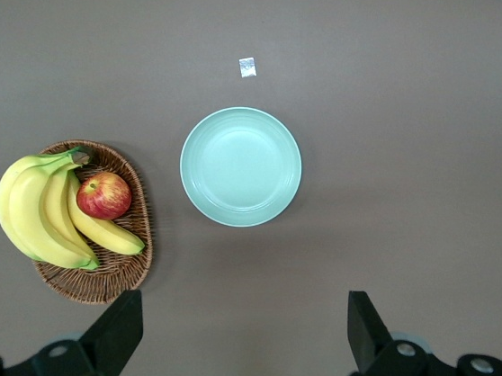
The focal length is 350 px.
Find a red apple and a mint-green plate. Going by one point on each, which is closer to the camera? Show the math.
Red apple: at (104, 196), depth ≈ 52.9 cm
Mint-green plate: at (240, 165), depth ≈ 59.0 cm
Depths: 52.9 < 59.0
Answer: red apple
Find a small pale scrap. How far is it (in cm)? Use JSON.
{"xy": [248, 63], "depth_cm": 57.3}
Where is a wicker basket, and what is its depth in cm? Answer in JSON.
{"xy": [120, 273], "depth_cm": 60.7}
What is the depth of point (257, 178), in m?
0.593
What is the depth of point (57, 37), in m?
0.565
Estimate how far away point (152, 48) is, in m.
0.569
